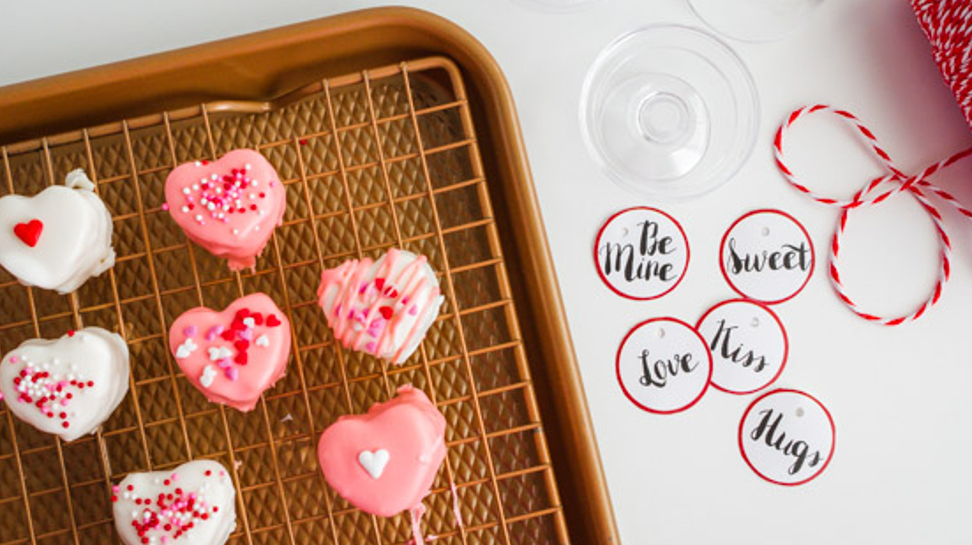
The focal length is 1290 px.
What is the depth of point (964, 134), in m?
0.412
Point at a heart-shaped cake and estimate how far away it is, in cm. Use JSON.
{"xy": [66, 381], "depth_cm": 36.1}
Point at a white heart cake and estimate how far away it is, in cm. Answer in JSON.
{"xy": [52, 235], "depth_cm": 36.5}
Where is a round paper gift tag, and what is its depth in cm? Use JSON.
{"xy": [787, 436], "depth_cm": 40.4}
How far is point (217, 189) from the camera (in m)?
0.366
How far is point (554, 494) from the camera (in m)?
0.376
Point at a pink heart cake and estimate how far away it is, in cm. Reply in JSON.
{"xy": [385, 454], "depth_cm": 35.8}
